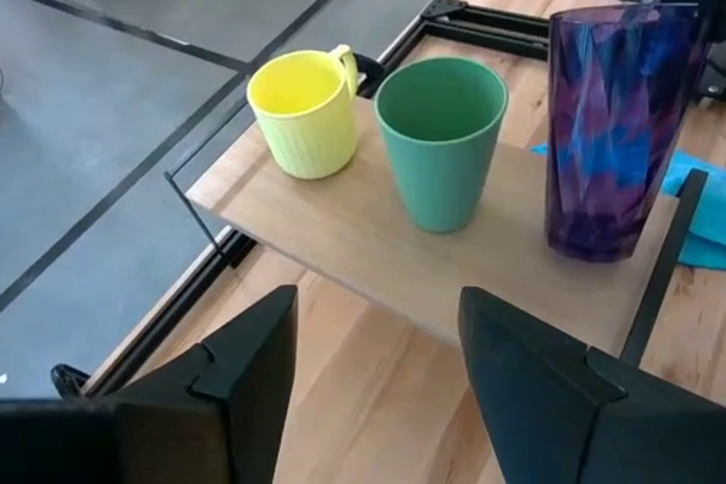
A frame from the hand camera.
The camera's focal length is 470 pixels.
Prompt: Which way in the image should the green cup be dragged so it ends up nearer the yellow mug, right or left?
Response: Left.

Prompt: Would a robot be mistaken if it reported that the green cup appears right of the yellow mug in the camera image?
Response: No.

